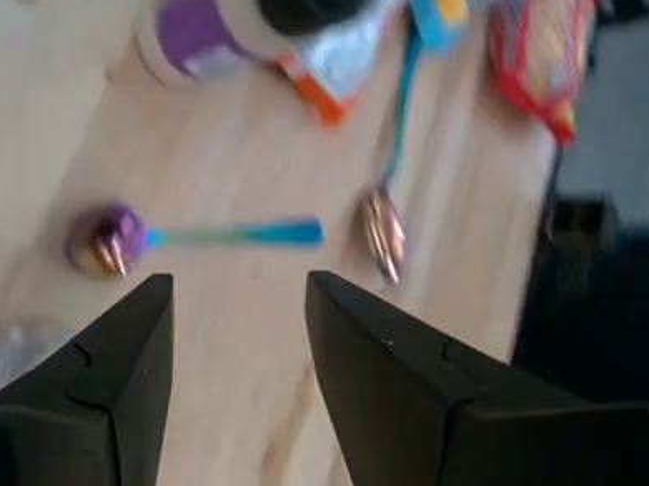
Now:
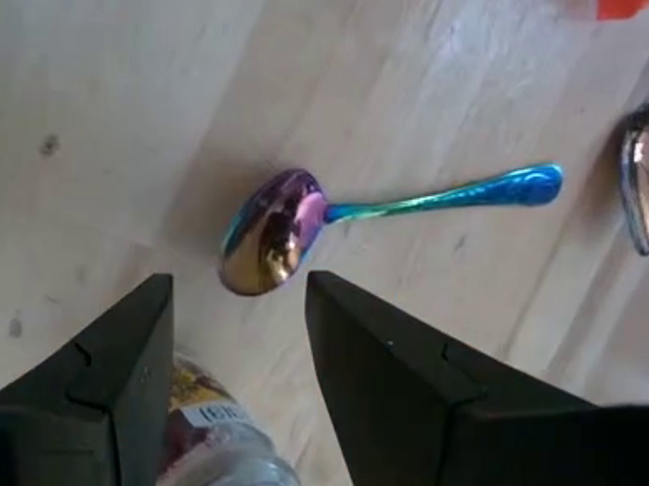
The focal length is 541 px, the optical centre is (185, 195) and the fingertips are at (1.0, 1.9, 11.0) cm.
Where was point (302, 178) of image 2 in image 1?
[129, 217]
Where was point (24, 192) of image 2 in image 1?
out of view
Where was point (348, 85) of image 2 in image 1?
[155, 161]
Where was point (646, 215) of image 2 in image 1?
[393, 259]
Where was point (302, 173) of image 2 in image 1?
[129, 214]
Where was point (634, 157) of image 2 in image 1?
[377, 220]
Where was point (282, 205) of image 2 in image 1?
[120, 231]
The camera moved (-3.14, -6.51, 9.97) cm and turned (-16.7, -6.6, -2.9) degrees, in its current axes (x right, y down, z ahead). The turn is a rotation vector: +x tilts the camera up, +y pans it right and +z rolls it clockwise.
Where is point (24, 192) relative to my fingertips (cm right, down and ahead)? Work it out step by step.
In image 1: out of view, so can't triangulate
Depth ≈ 12.9 cm
Right of the camera = (x − centre x) × depth ÷ focal length = (24 − 185) × 12.9 ÷ 541 = -3.8 cm
Down from the camera = (y − centre y) × depth ÷ focal length = (192 − 195) × 12.9 ÷ 541 = -0.1 cm
From the fingertips = (right, down, depth) − fingertips = (-3.8, -0.1, 12.9) − (1.0, 1.9, 11.0) = (-4.8, -2.0, 1.9) cm
Between the fingers? no
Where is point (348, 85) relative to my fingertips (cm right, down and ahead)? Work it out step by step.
In image 1: (155, 161)
Lens distortion: small
Corrected for the turn = (155, 161) rotated by (16.7, 6.6, 2.9) degrees = (224, -5)
Parallax in x = 224 − 348 = -124 px
Pixels from centre = 224 − 185 = 39 px
Depth = (focal length × move right − pixels from centre × move ahead) ÷ parallax = (541 × (-3.14) − 39 × 9.97) ÷ (-124) = (-1698.74 − 388.83) ÷ (-124) = -2087.57 ÷ (-124) = 16.8 cm
Right of the camera = (x − centre x) × depth ÷ focal length = (348 − 185) × 16.8 ÷ 541 = 5.1 cm
Down from the camera = (y − centre y) × depth ÷ focal length = (85 − 195) × 16.8 ÷ 541 = -3.4 cm
From the fingertips = (right, down, depth) − fingertips = (5.1, -3.4, 16.8) − (1.0, 1.9, 11.0) = (4.1, -5.3, 5.8) cm
Between the fingers? no
